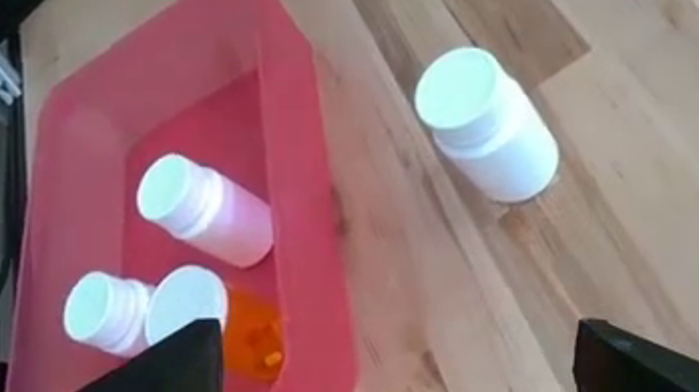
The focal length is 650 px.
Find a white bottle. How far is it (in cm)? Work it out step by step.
Pixel: (477, 109)
Edges: (449, 158), (525, 95)
Apparent size = √((525 − 449)² + (158 − 95)²) = 99 px
Physical size ≈ 3.8 cm
Distance = focal length × physical size ÷ apparent size = 650 × 3.8 ÷ 99 = 24.9 cm
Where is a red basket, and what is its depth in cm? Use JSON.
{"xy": [199, 89], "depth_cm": 44.6}
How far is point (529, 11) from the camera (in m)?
0.331
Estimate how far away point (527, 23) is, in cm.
32.9
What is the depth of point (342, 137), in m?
0.370
